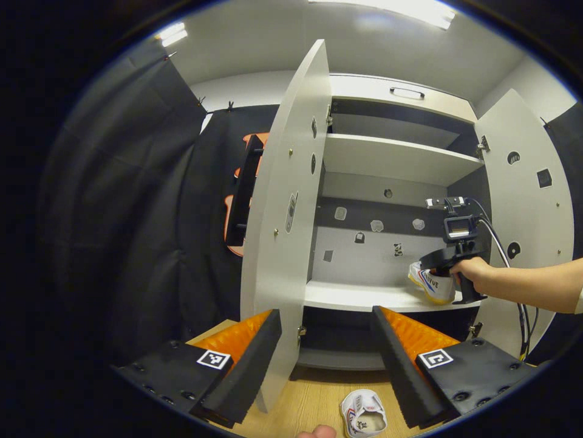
For this photo, is pixel (453,129) or pixel (184,201) closer to the camera?
=> pixel (453,129)
How much farther from the viewer is pixel (415,225) than pixel (402,117), in cm? Number only.
=> 10.6
Please report the distance between the lens and pixel (197,171). I need it in cm. Number only.
=> 102.0
Depth check: which is nearer the camera, pixel (381,234) or pixel (245,126)?
=> pixel (381,234)
